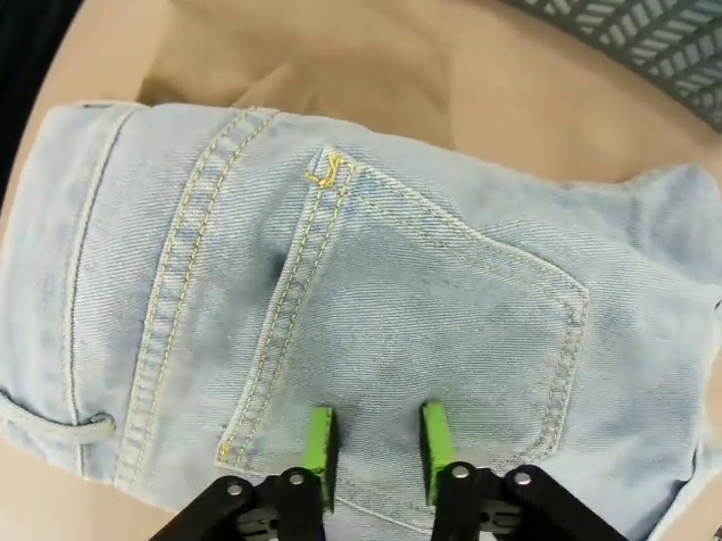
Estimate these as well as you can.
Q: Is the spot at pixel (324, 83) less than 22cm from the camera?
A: yes
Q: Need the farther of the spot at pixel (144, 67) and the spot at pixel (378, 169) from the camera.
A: the spot at pixel (144, 67)
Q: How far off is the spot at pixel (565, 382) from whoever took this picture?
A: about 14.0cm
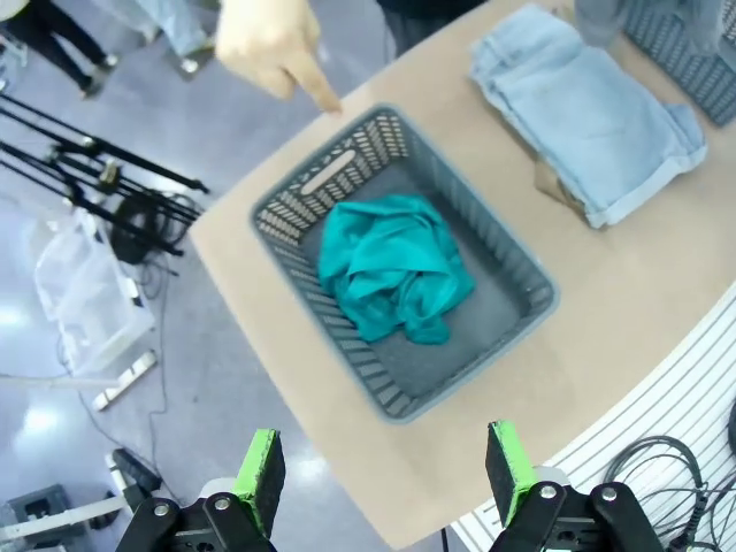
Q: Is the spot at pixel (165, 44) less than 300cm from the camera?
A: yes
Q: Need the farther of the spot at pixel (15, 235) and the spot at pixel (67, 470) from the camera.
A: the spot at pixel (15, 235)
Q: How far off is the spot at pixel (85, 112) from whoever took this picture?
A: about 179.6cm
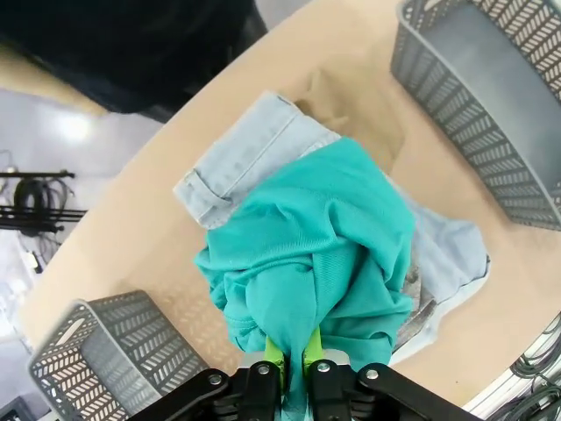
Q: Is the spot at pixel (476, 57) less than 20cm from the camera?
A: no
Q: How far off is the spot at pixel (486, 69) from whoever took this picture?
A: about 35.5cm
